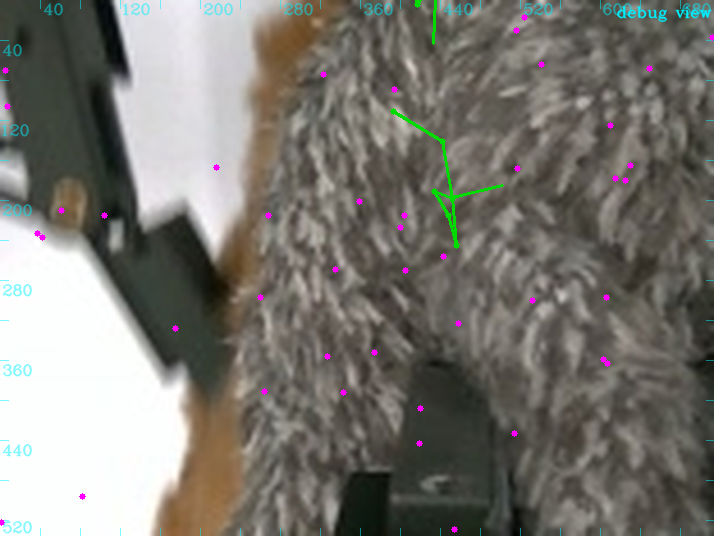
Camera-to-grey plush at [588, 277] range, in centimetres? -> I'd say 8 centimeters.
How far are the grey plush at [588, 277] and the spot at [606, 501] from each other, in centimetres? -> I get 2 centimeters.
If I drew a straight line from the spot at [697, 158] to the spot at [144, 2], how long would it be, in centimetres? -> That's roughly 29 centimeters.
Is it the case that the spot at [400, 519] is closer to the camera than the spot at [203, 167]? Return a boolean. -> True
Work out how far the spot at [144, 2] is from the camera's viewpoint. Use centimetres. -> Approximately 35 centimeters.
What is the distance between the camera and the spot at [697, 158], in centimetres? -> Depth: 9 centimeters.
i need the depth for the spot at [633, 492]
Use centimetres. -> Its depth is about 7 centimeters.
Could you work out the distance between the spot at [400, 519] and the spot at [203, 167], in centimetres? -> approx 24 centimeters
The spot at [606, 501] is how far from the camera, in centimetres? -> Estimated at 7 centimeters.
